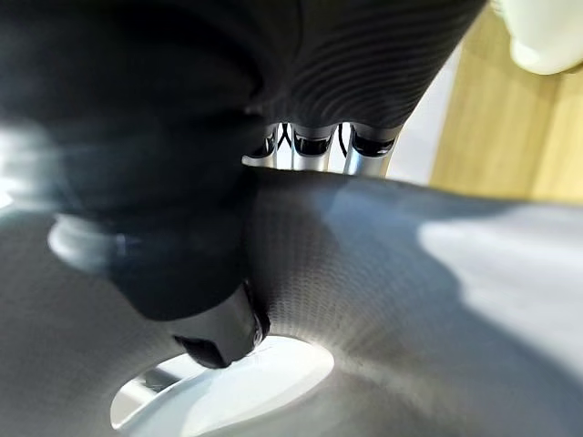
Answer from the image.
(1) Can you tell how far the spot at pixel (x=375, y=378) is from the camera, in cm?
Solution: 7.5 centimetres.
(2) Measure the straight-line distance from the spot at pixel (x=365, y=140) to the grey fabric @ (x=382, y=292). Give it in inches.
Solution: 2.7 inches.
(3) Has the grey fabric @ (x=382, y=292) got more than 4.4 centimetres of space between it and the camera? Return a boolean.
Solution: True
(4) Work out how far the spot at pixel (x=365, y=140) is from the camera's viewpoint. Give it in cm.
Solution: 10.8 centimetres.
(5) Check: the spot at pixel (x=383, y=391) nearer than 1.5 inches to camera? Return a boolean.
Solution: False
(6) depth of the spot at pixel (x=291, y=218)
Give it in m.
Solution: 0.064 metres.
